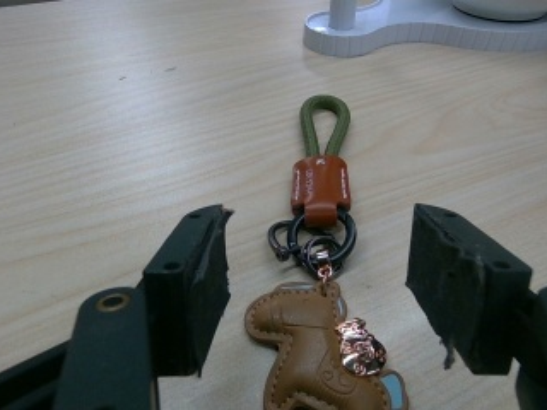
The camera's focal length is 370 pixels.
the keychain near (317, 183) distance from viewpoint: 15.9 centimeters
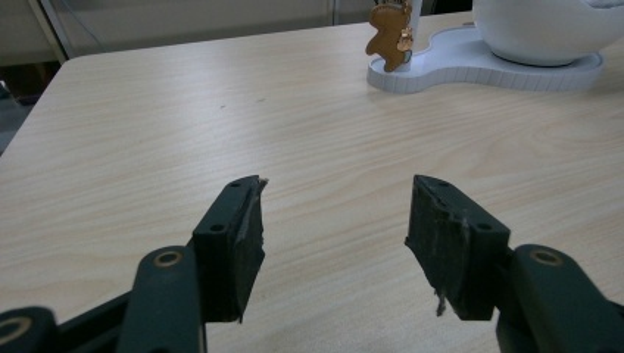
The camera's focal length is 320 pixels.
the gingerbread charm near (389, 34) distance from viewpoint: 26.5 centimeters
